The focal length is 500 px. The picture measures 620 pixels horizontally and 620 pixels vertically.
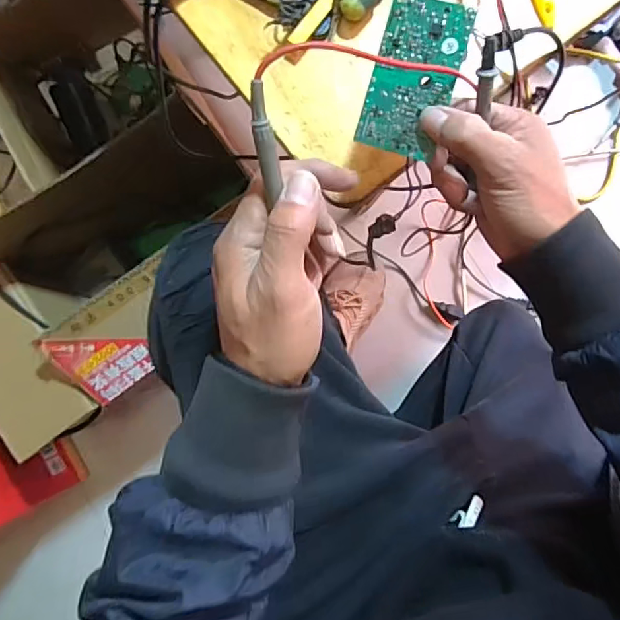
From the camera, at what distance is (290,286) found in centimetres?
26.3

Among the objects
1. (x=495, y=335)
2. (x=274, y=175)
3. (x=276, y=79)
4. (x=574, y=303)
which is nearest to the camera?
(x=274, y=175)

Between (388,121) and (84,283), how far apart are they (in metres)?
0.628

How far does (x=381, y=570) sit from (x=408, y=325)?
0.521 meters

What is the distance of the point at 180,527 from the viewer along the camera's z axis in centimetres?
28.2

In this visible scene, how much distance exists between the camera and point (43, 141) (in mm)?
875

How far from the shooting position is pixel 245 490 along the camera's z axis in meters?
0.301

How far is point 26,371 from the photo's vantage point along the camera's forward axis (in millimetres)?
703

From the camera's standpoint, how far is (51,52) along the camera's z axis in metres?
0.895

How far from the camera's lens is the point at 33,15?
2.787ft

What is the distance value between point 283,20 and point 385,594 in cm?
44.8

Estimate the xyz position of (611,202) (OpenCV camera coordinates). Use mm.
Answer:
(1243, -446, 1845)

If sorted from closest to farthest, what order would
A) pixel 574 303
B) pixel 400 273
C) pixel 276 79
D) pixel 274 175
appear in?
1. pixel 274 175
2. pixel 574 303
3. pixel 276 79
4. pixel 400 273

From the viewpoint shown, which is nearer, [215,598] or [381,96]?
[215,598]

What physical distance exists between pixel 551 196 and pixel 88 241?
2.216 feet

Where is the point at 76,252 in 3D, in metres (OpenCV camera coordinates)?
(-0.322, -0.093, 0.771)

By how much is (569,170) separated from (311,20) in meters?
0.715

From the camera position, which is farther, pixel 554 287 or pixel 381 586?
pixel 381 586

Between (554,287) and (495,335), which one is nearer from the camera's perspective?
(554,287)

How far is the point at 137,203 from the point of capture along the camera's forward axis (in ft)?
2.591

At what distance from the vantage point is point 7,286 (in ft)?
2.280

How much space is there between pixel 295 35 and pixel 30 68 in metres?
0.714

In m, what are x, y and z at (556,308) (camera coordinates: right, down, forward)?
(0.161, -0.003, 0.306)
